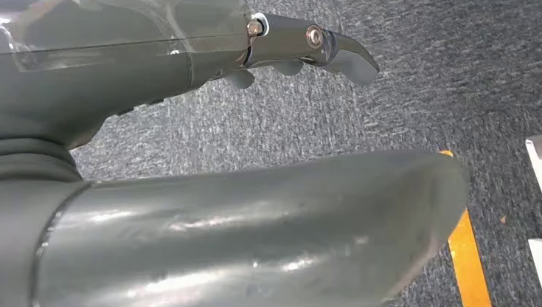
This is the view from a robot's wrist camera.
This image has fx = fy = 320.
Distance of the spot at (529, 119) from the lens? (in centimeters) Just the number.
45.3
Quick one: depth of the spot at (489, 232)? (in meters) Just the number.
0.446
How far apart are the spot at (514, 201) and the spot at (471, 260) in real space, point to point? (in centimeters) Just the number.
10.7
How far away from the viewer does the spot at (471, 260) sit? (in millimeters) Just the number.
447
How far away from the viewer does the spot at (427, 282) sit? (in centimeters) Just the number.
46.5
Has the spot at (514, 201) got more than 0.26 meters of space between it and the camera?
yep
